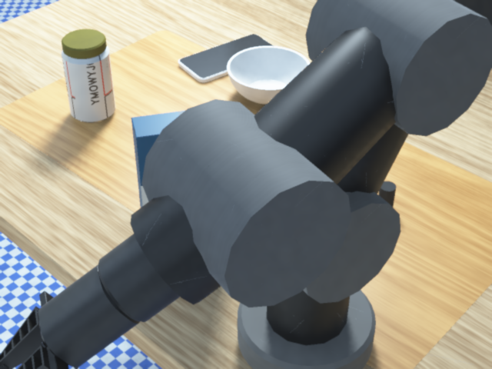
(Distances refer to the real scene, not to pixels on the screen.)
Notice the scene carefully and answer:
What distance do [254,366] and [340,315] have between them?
95mm

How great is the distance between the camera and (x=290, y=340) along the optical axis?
0.760 meters

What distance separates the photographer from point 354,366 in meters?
0.758

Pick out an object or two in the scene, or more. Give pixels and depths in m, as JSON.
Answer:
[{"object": "phone", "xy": [217, 58], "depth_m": 1.217}, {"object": "bowl", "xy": [264, 71], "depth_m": 1.179}]

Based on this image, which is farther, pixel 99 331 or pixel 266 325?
pixel 266 325

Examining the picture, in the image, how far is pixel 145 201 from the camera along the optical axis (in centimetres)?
82.9

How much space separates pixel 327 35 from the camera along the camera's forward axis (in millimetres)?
642

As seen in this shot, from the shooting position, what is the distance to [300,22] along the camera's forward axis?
1323mm

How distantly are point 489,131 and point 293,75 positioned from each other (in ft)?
0.923

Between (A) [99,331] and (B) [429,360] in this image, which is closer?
(A) [99,331]

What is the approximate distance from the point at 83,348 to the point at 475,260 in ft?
1.614

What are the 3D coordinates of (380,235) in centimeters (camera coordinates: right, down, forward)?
(11.2, 4.3, 68.2)

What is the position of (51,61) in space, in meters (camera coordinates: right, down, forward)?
(-0.293, -0.185, 1.225)

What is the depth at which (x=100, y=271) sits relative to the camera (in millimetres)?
563

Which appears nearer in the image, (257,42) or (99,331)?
(99,331)

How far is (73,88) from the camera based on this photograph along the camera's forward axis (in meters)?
1.062

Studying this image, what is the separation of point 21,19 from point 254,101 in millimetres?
457

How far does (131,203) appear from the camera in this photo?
969 millimetres
